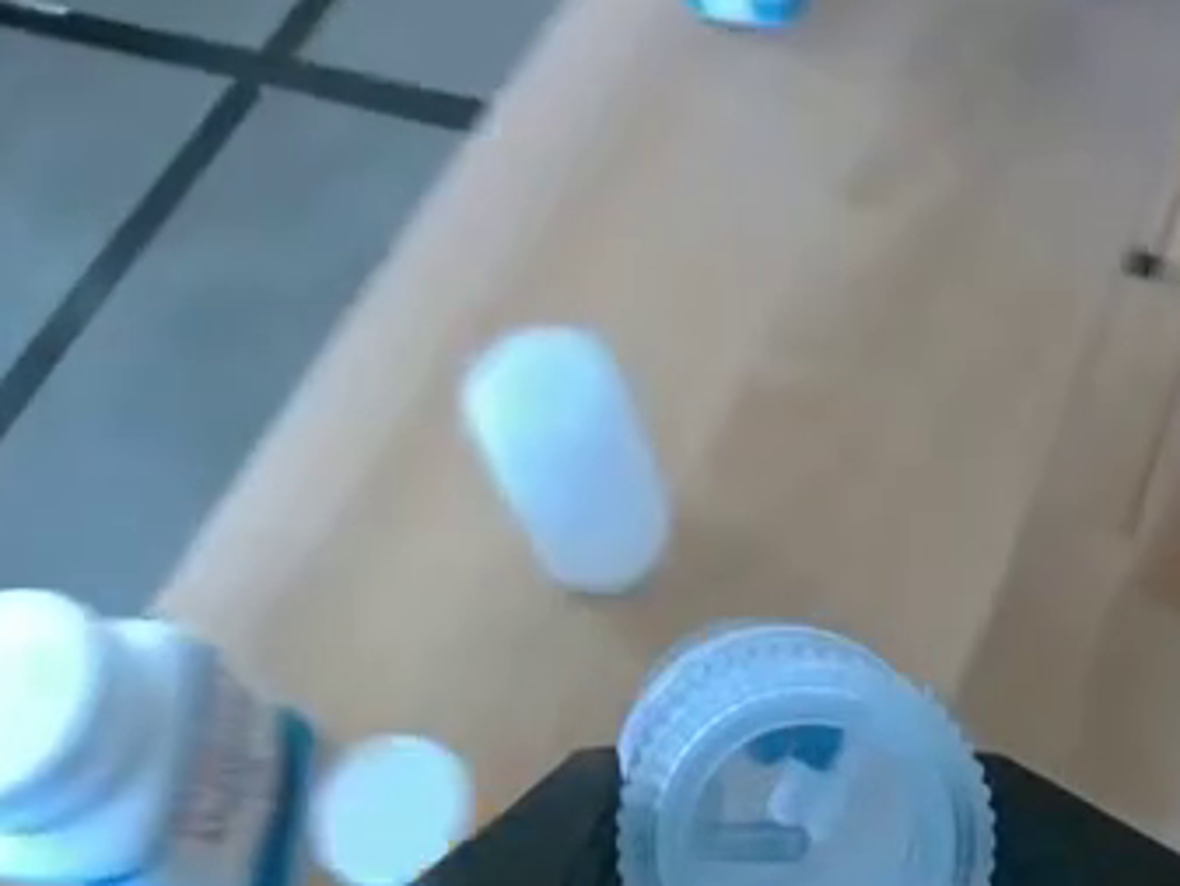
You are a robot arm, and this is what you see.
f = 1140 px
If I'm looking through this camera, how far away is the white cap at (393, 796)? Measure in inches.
That's 7.4 in.
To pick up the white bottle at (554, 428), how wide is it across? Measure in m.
About 0.032 m.
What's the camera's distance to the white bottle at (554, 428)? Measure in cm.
Close to 22.2 cm.
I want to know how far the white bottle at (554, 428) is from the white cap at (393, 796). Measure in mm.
Looks like 77 mm.
